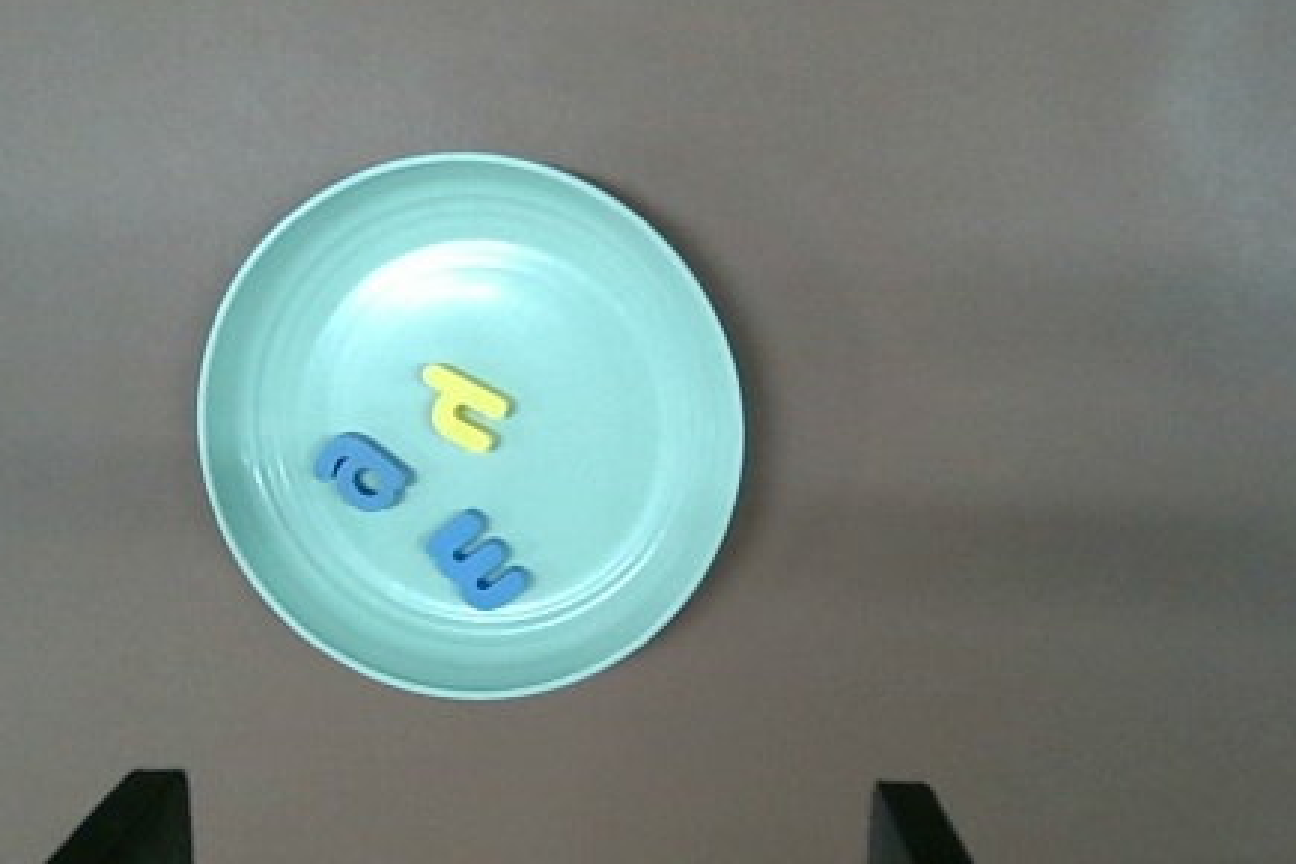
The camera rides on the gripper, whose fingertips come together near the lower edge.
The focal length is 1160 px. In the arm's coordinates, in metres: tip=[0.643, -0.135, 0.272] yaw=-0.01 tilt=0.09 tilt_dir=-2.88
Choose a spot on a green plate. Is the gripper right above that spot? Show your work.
Green plate: at (493, 269)
Where the gripper would land: (643, 485)
Gap right in the picture ≈ -0.054 m
Gap up in the picture ≈ 0.081 m
Picture right, in the arm's axes = (cos(yaw), sin(yaw)) = (cos(-0.01), sin(-0.01)) = (1.000, -0.010)
Picture up, in the arm's axes = (-sin(yaw), cos(yaw)) = (0.010, 1.000)
Move = gap right × picture right + gap up × picture up = -0.054 × (1.000, -0.010) + 0.081 × (0.010, 1.000) = (-0.053, 0.082) m
Target = tip + move = (0.643, -0.135) + (-0.053, 0.082) = (0.590, -0.053) m
Distance to move = √((-0.053)² + 0.082²) = 0.098 m
Lined up (within 0.02 m)? 0.098 ≥ 0.02, so no
